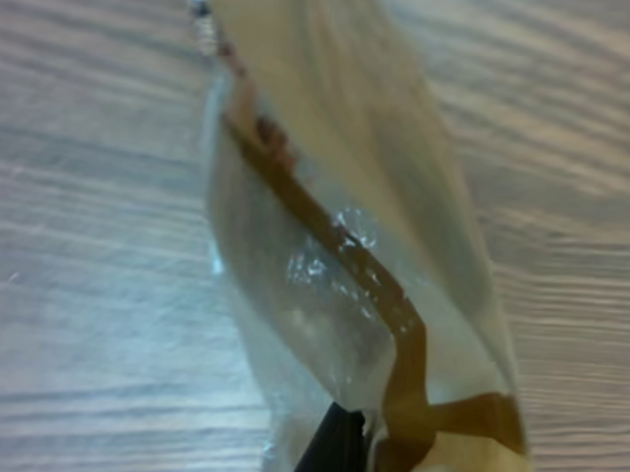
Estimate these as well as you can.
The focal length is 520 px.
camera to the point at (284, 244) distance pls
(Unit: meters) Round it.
Somewhere near 0.19m.
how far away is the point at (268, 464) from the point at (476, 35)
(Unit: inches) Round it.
Roughly 8in in a straight line.
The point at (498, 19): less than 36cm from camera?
yes
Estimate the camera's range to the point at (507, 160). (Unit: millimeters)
178mm.
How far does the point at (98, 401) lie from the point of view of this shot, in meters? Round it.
I'd say 0.21m.
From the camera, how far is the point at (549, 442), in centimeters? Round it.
About 24cm from the camera.
